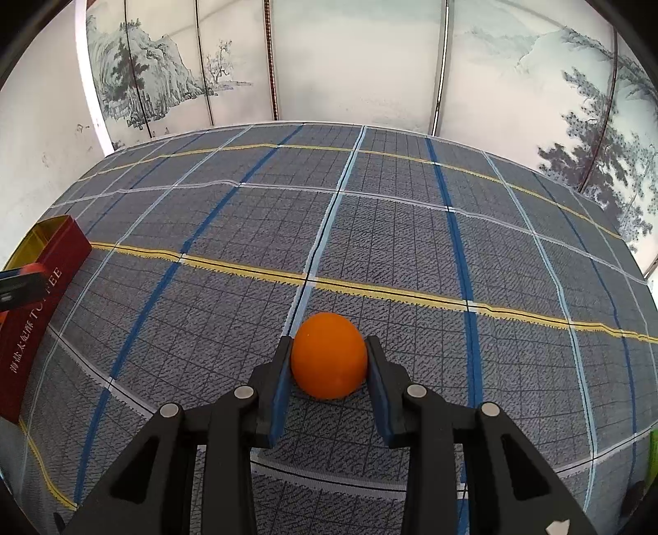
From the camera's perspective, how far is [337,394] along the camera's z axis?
0.317 feet

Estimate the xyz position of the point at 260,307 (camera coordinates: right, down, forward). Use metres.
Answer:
(-0.039, 0.017, 0.146)

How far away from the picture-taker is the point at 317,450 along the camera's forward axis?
0.095 metres

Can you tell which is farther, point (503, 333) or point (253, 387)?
point (503, 333)

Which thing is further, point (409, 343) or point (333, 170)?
point (333, 170)

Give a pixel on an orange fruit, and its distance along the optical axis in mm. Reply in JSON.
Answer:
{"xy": [329, 356], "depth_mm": 97}

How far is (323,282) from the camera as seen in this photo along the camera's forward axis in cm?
15.7

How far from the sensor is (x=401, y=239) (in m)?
0.182

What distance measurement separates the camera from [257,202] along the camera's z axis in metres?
0.217

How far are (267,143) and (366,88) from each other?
1.516 feet

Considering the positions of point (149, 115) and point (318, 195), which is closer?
point (318, 195)

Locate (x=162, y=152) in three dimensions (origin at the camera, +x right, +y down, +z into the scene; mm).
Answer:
(-310, -238, 359)

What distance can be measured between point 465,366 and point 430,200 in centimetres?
16.0

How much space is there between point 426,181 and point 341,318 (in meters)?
0.206

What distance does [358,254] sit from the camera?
17.2cm

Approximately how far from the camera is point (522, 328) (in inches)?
5.06

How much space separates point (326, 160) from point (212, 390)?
25.9cm

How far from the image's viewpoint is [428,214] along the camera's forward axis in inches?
8.00
